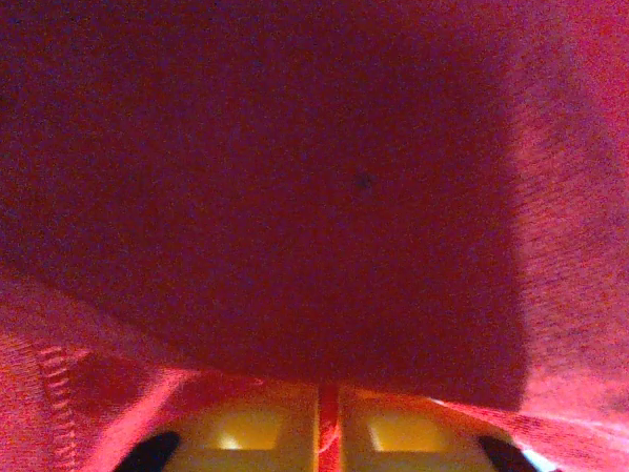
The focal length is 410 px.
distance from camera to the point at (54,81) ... 2.8 inches.
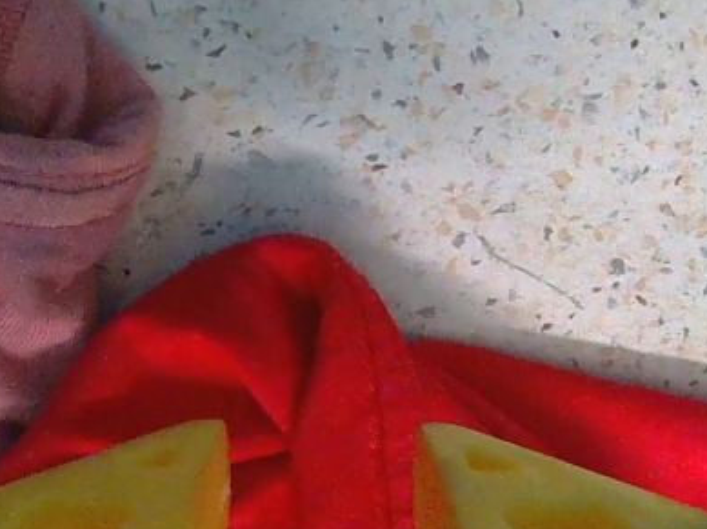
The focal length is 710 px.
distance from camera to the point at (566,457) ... 5.6 inches.
